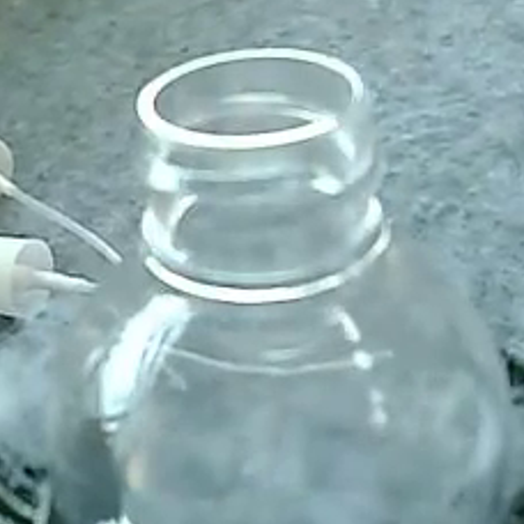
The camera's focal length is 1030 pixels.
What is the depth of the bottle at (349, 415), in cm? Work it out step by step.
True span ≈ 4.8 cm
Opposite edges: (58, 415), (511, 415)
Apparent span = 511 - 58 = 453 px
Depth = focal length * true span / apparent span = 1030 * 4.8 / 453 = 10.9 cm
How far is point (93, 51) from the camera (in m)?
0.41
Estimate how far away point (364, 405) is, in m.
0.11
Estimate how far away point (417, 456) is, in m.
0.10
